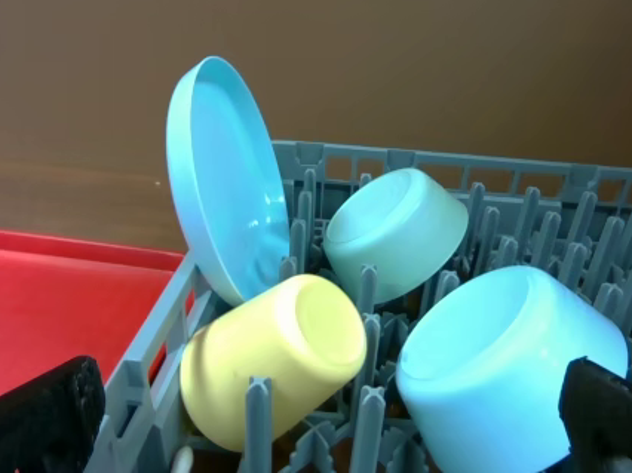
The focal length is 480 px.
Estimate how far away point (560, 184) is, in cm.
49.1
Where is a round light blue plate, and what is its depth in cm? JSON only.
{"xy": [220, 151], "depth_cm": 35.9}
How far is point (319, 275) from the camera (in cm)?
40.3
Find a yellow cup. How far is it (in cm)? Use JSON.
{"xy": [288, 338], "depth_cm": 21.9}
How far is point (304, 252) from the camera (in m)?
0.397
